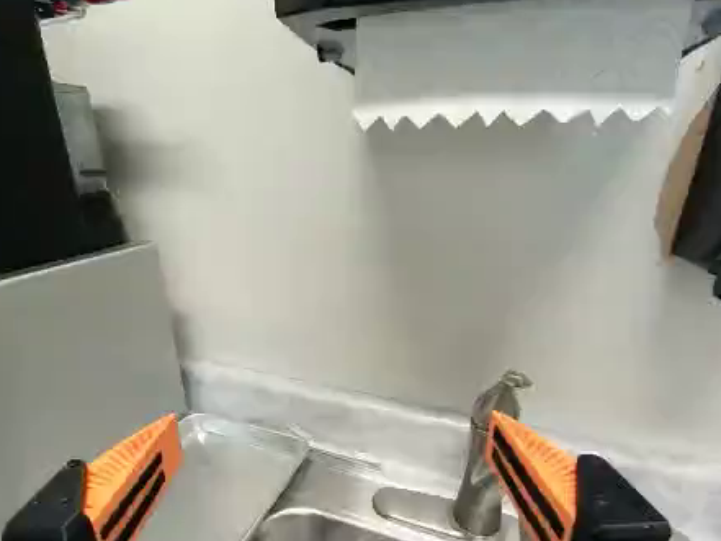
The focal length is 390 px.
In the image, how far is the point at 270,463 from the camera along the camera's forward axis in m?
0.552

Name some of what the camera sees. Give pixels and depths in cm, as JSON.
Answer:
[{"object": "metal tray", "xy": [211, 500], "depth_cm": 47.8}]

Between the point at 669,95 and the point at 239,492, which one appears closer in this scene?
the point at 669,95

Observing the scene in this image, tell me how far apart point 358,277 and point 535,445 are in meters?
0.415

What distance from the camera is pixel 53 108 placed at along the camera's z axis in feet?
1.447

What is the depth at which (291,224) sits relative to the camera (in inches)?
22.05

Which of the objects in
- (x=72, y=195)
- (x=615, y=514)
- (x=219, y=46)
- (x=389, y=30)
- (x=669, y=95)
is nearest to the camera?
(x=615, y=514)

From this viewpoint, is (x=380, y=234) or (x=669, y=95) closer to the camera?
(x=669, y=95)

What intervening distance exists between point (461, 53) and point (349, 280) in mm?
323

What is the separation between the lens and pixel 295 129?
527 mm

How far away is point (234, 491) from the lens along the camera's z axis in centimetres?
49.6

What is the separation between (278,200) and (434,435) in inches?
15.77

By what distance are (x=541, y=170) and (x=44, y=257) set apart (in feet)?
1.852

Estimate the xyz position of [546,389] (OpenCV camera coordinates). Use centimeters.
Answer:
(24.3, 15.8, 51.0)

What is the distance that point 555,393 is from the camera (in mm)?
508

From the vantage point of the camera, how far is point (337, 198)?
1.744 ft

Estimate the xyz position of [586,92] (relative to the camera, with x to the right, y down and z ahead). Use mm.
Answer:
(137, -107, 269)

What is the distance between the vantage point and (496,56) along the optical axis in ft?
0.914
